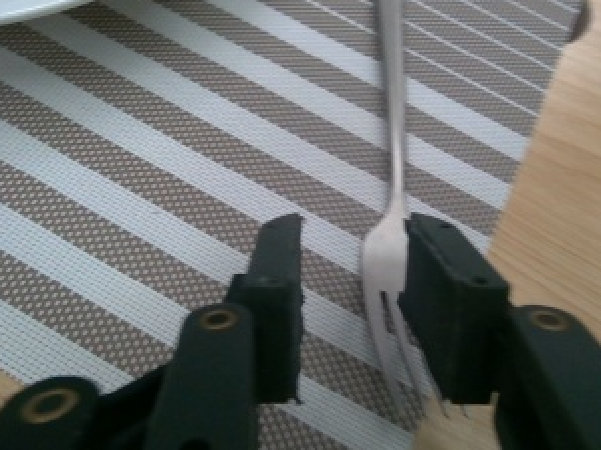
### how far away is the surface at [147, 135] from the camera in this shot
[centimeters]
It's about 14.6 cm away.

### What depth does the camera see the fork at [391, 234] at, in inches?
I'd say 5.5 in.

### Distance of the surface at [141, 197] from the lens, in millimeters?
The camera is 138 mm from the surface at [141, 197].

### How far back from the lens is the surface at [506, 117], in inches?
About 6.3 in.

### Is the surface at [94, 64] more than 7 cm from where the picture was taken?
Yes

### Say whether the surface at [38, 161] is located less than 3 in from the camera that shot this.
No

